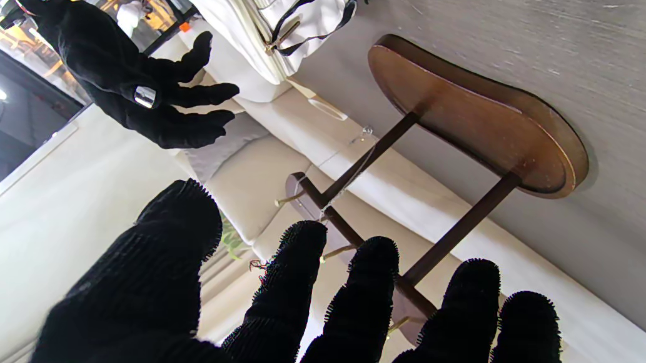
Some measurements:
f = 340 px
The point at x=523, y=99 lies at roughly 24.5 cm from the camera.
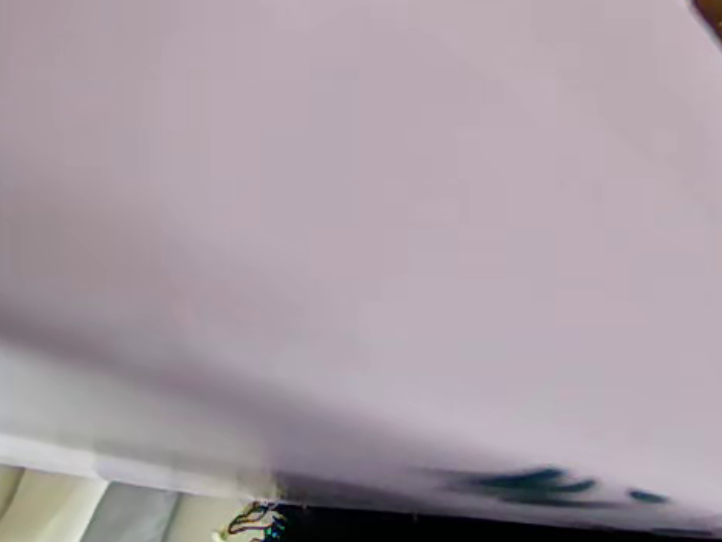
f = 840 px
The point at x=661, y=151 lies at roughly 8.1 cm from the camera.
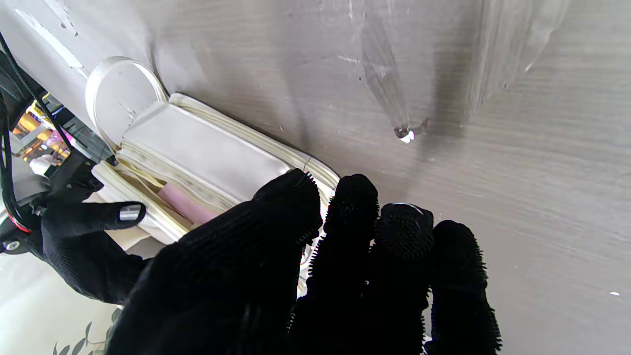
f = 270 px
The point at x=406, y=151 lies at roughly 17.7 cm from the camera.
